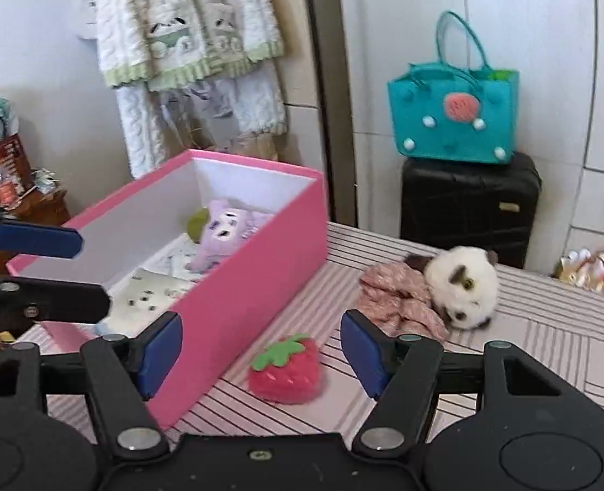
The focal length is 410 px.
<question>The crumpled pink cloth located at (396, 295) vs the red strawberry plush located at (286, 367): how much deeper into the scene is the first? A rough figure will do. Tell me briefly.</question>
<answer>Roughly 6 centimetres farther from the camera.</answer>
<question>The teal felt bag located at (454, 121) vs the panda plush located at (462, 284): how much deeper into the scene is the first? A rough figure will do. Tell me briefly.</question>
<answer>Roughly 54 centimetres farther from the camera.</answer>
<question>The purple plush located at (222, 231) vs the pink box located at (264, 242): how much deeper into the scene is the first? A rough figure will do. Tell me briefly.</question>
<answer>Roughly 10 centimetres farther from the camera.</answer>
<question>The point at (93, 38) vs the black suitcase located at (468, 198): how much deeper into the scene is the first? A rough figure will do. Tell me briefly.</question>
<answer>Roughly 36 centimetres farther from the camera.</answer>
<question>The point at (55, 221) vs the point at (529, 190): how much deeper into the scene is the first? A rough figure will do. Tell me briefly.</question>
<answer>Roughly 27 centimetres farther from the camera.</answer>
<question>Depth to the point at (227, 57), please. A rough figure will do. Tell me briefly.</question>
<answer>Maybe 112 centimetres.</answer>
